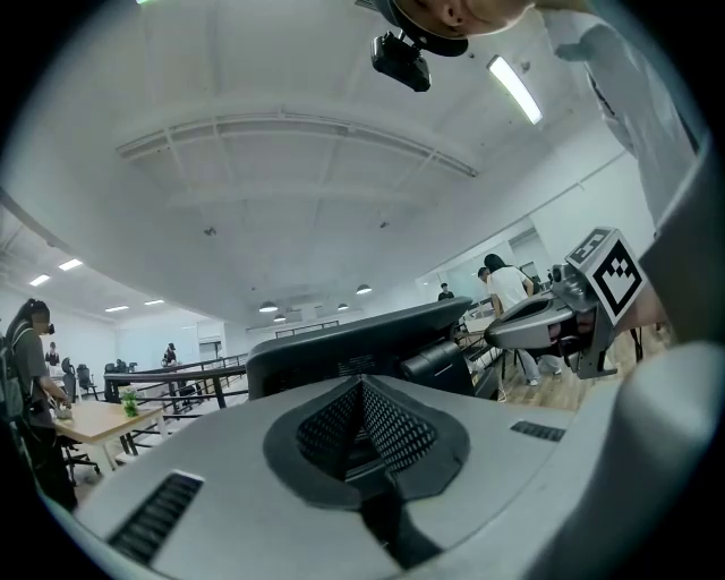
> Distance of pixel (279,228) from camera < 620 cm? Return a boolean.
True
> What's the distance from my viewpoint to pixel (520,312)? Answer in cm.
18.3 cm
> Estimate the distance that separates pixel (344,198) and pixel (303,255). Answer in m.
1.888 m
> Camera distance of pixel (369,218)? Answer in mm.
3659 mm
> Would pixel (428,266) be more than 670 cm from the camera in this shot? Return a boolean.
False
